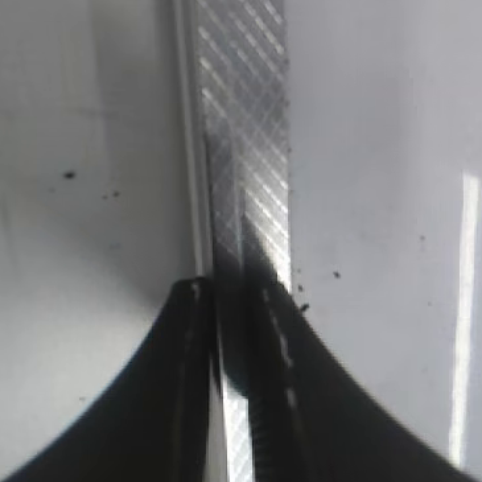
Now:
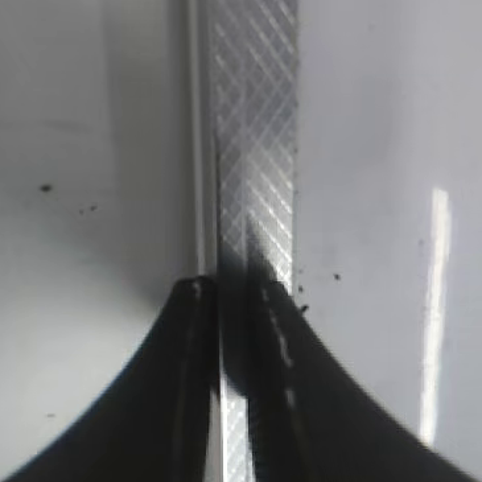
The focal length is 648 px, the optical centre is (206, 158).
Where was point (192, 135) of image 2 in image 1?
[187, 128]
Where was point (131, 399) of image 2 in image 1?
on the gripper
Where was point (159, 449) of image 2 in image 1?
on the gripper
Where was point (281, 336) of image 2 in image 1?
on the gripper
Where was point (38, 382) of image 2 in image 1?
[51, 374]
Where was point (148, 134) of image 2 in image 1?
[144, 128]
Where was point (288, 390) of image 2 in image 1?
on the gripper
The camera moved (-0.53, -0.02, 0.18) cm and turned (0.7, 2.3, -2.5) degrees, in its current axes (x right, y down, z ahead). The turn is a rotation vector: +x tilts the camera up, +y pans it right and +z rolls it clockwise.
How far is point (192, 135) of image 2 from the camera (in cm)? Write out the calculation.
In image 1: (187, 128)
Lens distortion: small
With the camera's turn undone = (187, 128) rotated by (-0.7, -2.3, 2.5) degrees = (162, 135)
Disparity in x = 162 - 192 = -30 px
Pixels from centre = 162 - 206 = -44 px
Depth = (focal length · move right - pixels from centre · move ahead) / disparity = (648 · (-0.53) - (-44) · 0.18) / (-30) = (-343.44 - (-7.92)) / (-30) = -335.52 / (-30) = 11.2 cm
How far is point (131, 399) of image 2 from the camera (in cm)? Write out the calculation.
In image 1: it moves with the camera, so can't triangulate
Estimated depth ≈ 8.0 cm
